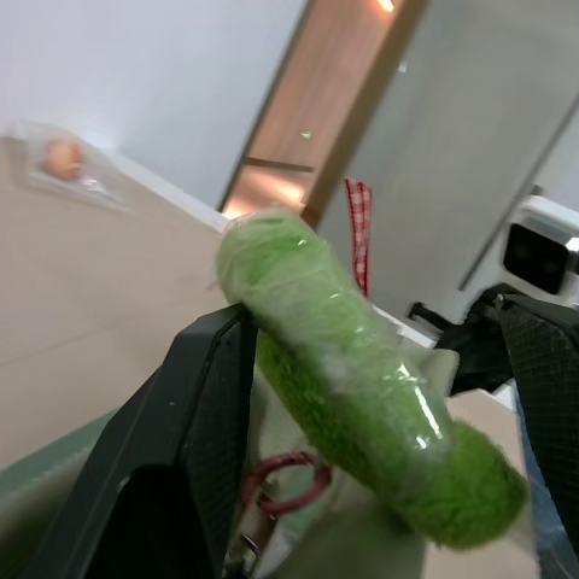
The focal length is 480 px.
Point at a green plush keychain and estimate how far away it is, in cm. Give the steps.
Position in the image: (331, 356)
Opposite edges: (227, 231), (485, 542)
Apparent size = sqrt((485 - 227)^2 + (542 - 231)^2) = 404 px
Actual size: about 7.4 cm
Distance = focal length * actual size / apparent size = 480 * 7.4 / 404 = 8.8 cm
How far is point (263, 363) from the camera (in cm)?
9.8
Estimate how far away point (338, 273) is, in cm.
9.1
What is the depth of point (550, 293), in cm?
26.9
